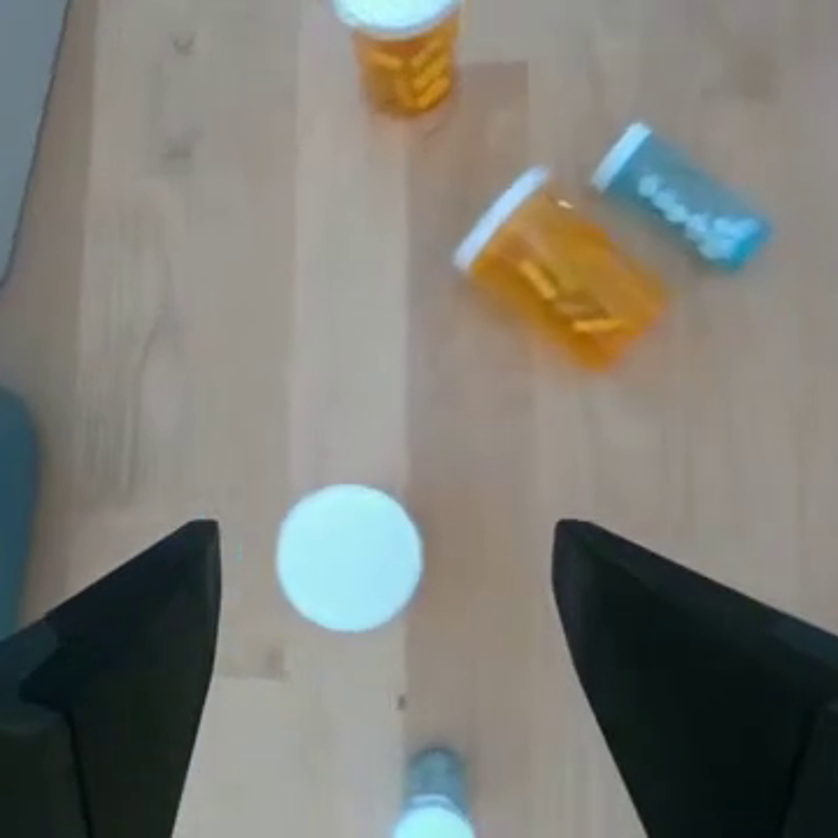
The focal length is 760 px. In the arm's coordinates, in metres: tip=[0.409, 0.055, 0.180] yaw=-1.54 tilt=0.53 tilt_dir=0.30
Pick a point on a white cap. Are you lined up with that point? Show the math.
White cap: pixel (350, 559)
Going straight down, the gripper lands at: (419, 552)
Gap right in the image ~ -0.021 m
Gap up in the image ~ -0.001 m
Image right, in the arm's axes = (cos(yaw), sin(yaw)) = (cos(-1.54), sin(-1.54)) = (0.031, -1.000)
Image up, in the arm's axes = (-sin(yaw), cos(yaw)) = (1.000, 0.031)
Move = gap right * image right + gap up * image up = -0.021 * (0.031, -1.000) + (-0.001) * (1.000, 0.031) = (-0.002, 0.021) m
Target = tip + move = (0.409, 0.055) + (-0.002, 0.021) = (0.407, 0.076) m
Distance to move = sqrt((-0.002)**2 + 0.021**2) = 0.021 m
Lined up (within 0.02 m)? 0.021 >= 0.02, so no
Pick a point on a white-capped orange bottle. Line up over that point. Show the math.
White-capped orange bottle: pixel (401, 45)
Going straight down, the gripper lands at: (419, 552)
Gap right in the image ~ -0.003 m
Gap up in the image ~ 0.171 m
Image right, in the arm's axes = (cos(yaw), sin(yaw)) = (cos(-1.54), sin(-1.54)) = (0.031, -1.000)
Image up, in the arm's axes = (-sin(yaw), cos(yaw)) = (1.000, 0.031)
Move = gap right * image right + gap up * image up = -0.003 * (0.031, -1.000) + 0.171 * (1.000, 0.031) = (0.171, 0.008) m
Target = tip + move = (0.409, 0.055) + (0.171, 0.008) = (0.580, 0.063) m
Distance to move = sqrt(0.171**2 + 0.008**2) = 0.171 m
Lined up to begin with (within 0.02 m)? 0.171 >= 0.02, so no
